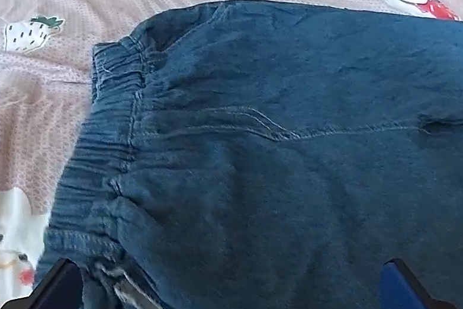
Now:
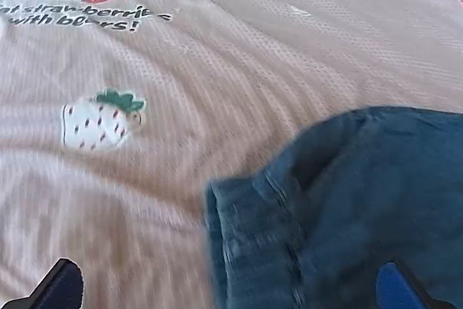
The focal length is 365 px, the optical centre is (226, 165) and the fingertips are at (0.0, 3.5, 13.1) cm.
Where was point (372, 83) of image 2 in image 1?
out of view
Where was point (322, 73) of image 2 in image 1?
out of view
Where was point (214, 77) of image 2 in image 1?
[116, 1]
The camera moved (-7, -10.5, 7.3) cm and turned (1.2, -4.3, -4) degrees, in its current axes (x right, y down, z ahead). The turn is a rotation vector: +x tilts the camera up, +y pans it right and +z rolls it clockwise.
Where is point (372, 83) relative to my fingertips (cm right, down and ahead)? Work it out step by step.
Same point in image 1: out of view, so can't triangulate
Estimated depth ≈ 30.6 cm
Right of the camera ≈ 13.1 cm
Down from the camera ≈ -7.3 cm
From the fingertips = (right, down, depth) - fingertips = (13.1, -7.3, 30.6) - (0.0, 3.5, 13.1) = (13.1, -10.8, 17.5) cm
Would the fingertips close on that exact spot? no
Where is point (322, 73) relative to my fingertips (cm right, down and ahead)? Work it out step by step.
Same point in image 1: out of view, so can't triangulate
Estimated depth ≈ 30.7 cm
Right of the camera ≈ 8.4 cm
Down from the camera ≈ -8.0 cm
From the fingertips = (right, down, depth) - fingertips = (8.4, -8.0, 30.7) - (0.0, 3.5, 13.1) = (8.4, -11.5, 17.6) cm
Would the fingertips close on that exact spot? no
